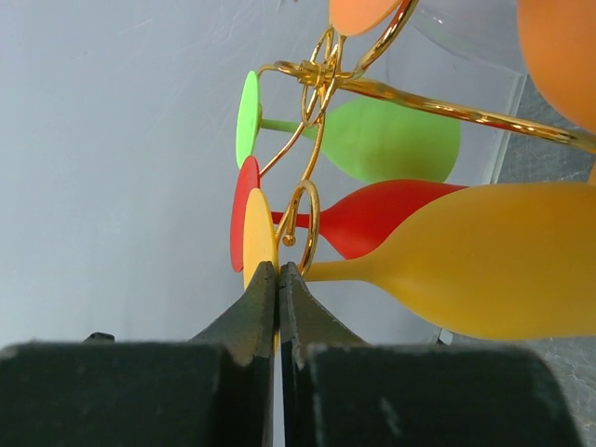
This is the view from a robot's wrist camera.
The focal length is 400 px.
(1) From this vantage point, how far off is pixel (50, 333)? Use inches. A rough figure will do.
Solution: approx. 20 inches
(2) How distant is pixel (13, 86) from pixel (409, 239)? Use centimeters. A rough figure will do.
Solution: approx. 47 centimeters
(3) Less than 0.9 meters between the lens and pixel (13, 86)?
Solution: yep
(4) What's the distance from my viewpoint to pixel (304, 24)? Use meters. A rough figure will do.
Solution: approx. 0.49 meters
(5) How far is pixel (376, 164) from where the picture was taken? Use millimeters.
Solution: approx. 319 millimeters
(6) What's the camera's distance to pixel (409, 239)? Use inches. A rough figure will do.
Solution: approx. 7 inches
